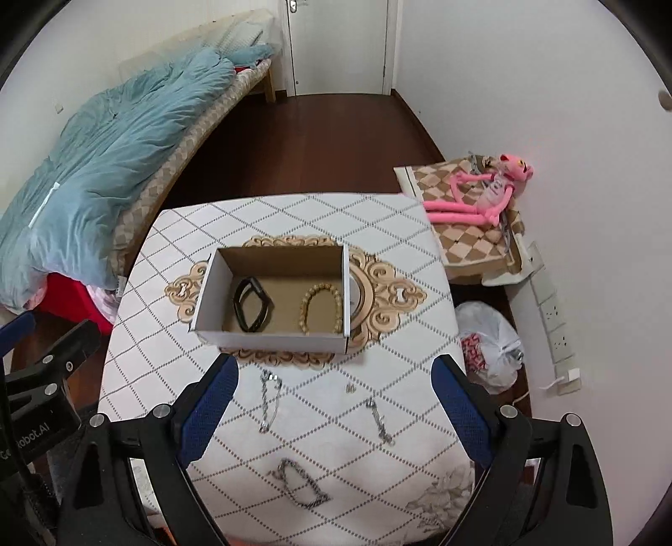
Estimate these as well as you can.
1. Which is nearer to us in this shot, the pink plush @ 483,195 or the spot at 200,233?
the spot at 200,233
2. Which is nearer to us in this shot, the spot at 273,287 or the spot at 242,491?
the spot at 242,491
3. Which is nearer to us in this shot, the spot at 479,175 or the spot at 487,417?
the spot at 487,417
